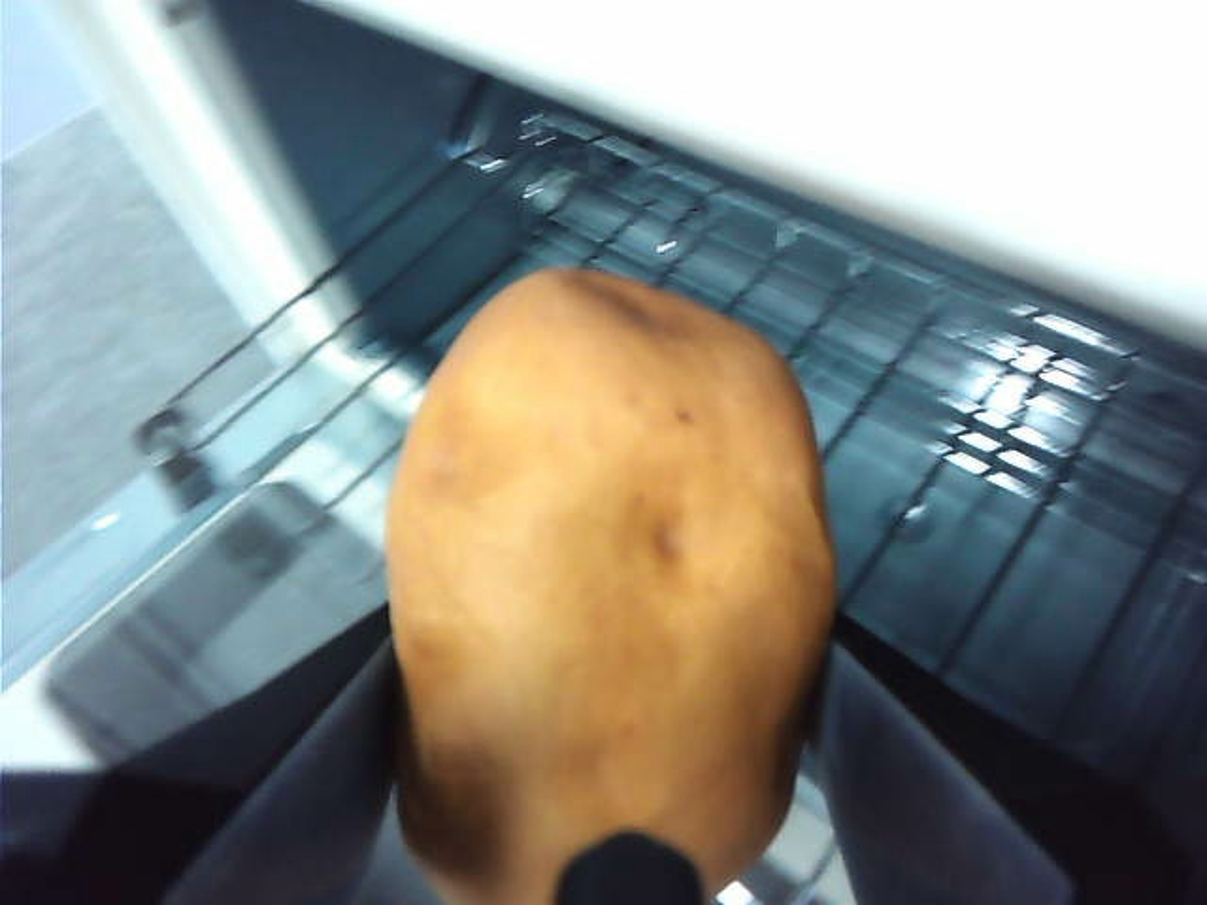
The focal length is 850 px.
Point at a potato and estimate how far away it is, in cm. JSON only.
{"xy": [615, 587], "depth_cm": 9.0}
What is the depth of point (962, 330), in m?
0.285
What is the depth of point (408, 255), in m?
0.280
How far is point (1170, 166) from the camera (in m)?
0.074
